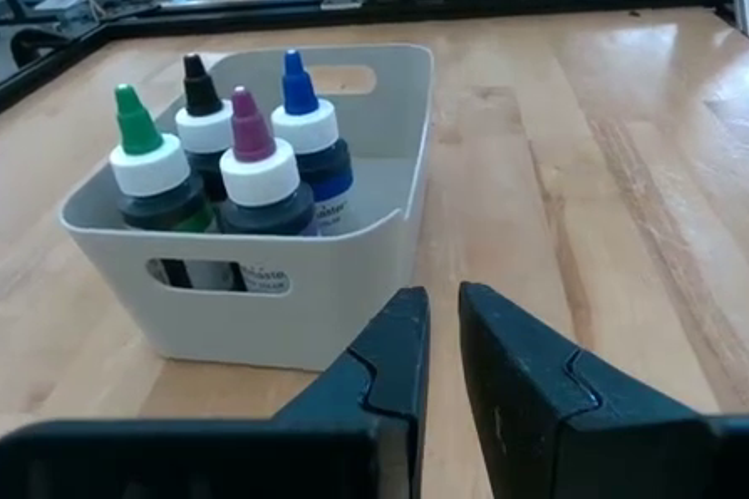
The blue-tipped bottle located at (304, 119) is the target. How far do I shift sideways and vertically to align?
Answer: left: 0.046 m and up: 0.011 m
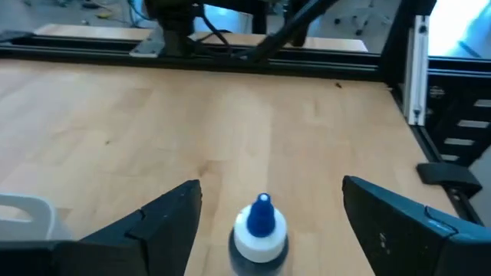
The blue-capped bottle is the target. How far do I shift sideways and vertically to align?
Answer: left: 0.005 m and down: 0.030 m
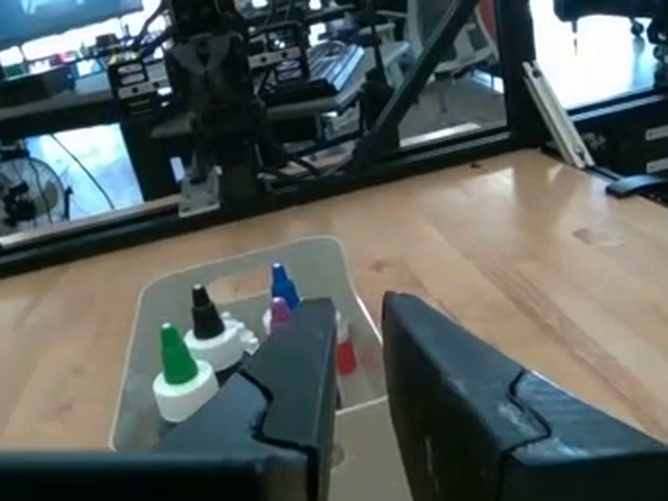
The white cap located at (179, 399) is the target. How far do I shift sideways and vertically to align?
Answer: left: 0.060 m and down: 0.117 m
